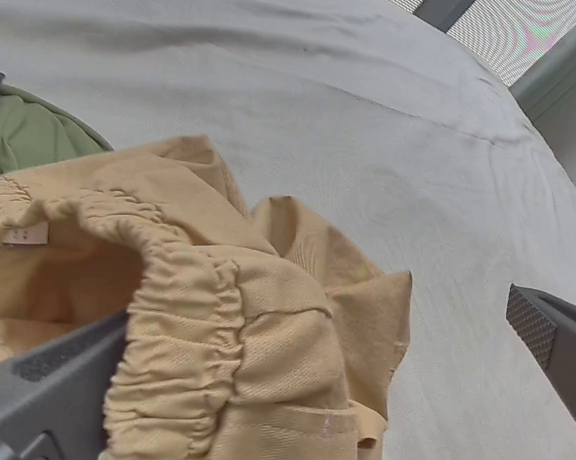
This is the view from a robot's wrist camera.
(1) which of the surface at (356, 73) and the surface at (70, 108) does the camera see from farther away
Solution: surface at (356, 73)
(2) How far is the surface at (397, 408) beyond the surface at (332, 277) as seen from the camera? In cm, please. Leave out the unit.
Solution: 4.5
(3) How far does the camera sit from the surface at (378, 345)? In cm, please. Leave out the unit.
Solution: 22.1
